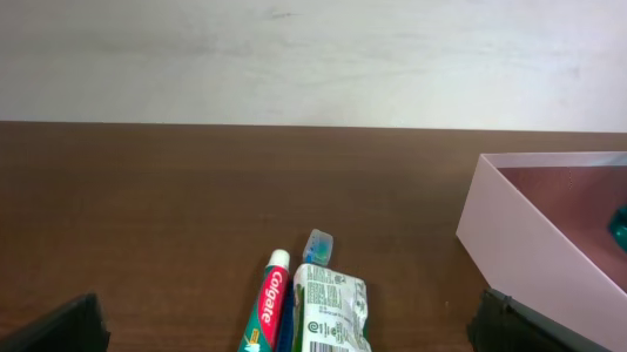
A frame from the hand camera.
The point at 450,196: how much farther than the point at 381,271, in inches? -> By about 4.5 inches.
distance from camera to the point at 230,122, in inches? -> Approximately 24.4 inches.
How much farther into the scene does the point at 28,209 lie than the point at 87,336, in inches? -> The point at 28,209 is farther by 12.4 inches.
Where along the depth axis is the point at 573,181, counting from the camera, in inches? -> About 14.6 inches.
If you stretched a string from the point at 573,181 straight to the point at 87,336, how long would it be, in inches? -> Somewhere around 16.3 inches.
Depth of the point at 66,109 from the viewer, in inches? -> Around 23.5 inches.
